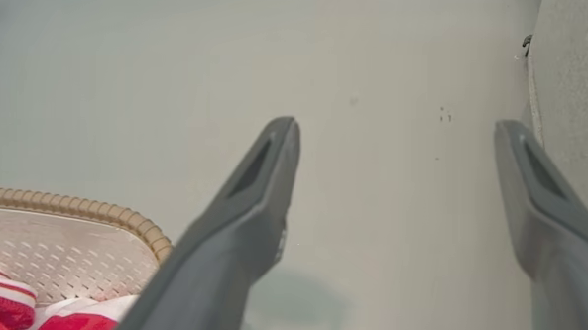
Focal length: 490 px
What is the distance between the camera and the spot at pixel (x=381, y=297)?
That's 387 mm.
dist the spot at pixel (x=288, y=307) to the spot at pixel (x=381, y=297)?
Roughly 72 mm in a straight line.
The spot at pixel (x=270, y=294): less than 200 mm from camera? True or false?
False
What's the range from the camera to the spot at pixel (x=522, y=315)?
It's 358 mm away.
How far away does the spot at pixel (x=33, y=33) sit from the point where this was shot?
637 mm from the camera.
